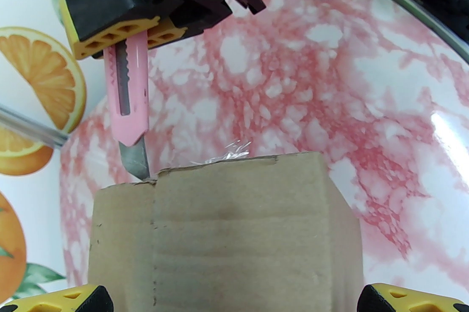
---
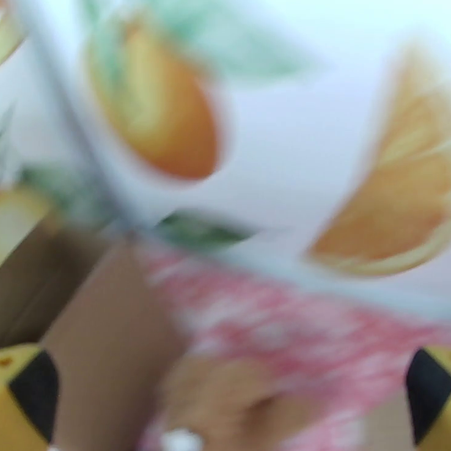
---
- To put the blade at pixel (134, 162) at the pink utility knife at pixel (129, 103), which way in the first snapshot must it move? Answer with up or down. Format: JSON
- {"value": "up"}
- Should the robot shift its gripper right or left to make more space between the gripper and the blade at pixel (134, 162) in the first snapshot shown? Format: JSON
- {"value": "right"}
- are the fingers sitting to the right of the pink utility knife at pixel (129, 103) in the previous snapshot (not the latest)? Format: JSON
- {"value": true}
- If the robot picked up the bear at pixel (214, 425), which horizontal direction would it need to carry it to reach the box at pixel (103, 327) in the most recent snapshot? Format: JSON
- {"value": "left"}
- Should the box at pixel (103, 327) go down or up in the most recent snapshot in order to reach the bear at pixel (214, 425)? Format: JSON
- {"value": "down"}
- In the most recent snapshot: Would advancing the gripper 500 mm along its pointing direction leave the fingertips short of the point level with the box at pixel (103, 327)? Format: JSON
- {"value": false}
